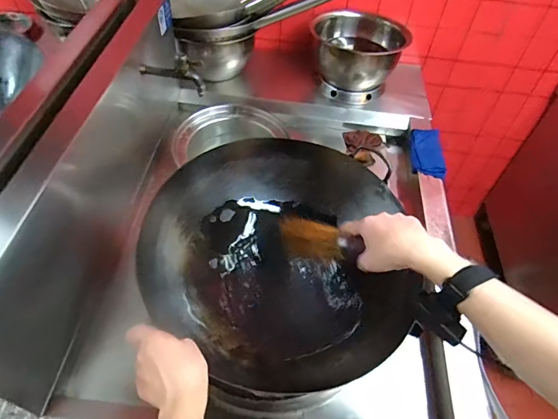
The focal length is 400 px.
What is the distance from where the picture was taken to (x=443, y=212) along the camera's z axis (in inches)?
38.32

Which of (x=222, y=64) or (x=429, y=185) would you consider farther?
(x=222, y=64)

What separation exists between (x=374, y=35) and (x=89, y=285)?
1063mm

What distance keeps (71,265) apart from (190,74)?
467 millimetres

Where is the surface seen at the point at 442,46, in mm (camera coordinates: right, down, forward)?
(581, -577, 1400)

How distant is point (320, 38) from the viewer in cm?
116.4

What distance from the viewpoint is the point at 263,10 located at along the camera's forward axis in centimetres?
108.1

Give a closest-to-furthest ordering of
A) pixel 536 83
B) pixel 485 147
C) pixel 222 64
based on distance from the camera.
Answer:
1. pixel 222 64
2. pixel 536 83
3. pixel 485 147

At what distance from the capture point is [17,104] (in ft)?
2.75

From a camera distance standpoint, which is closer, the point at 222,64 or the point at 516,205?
the point at 222,64

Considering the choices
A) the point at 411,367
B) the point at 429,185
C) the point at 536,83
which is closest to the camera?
the point at 411,367

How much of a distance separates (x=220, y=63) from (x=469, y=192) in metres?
1.33

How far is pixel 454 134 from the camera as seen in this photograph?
1.75 m

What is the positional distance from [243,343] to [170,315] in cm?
13.5

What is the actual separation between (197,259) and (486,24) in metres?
1.24

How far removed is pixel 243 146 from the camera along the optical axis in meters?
0.83

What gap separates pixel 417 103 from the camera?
1.38 metres

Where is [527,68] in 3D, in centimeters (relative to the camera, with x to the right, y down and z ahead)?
(90.3, -51.3, 142.3)

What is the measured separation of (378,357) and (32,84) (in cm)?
86.8

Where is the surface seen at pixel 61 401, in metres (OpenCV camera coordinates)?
(-0.374, 0.330, 0.700)

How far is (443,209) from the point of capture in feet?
3.21

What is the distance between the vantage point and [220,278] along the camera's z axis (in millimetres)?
787

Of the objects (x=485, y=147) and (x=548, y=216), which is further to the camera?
(x=485, y=147)
